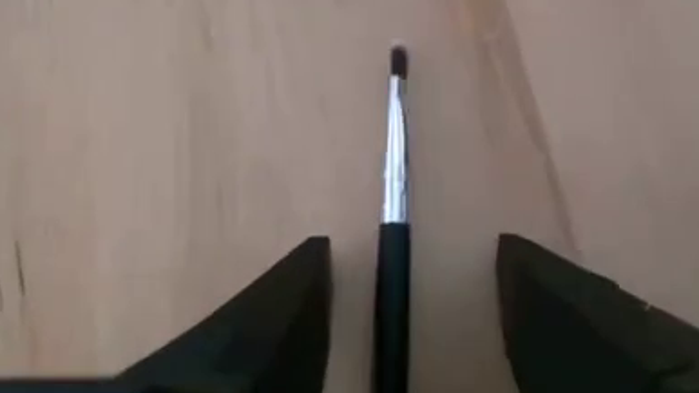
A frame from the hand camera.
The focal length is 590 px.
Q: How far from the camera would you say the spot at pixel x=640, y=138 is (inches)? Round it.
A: 4 in.
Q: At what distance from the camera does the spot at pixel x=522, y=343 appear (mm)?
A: 93 mm.
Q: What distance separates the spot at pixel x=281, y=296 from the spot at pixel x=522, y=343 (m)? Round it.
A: 0.04 m.
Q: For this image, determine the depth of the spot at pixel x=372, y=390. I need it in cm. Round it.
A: 9 cm.
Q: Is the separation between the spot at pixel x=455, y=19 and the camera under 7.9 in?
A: Yes.
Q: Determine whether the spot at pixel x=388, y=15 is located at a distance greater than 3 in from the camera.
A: Yes.
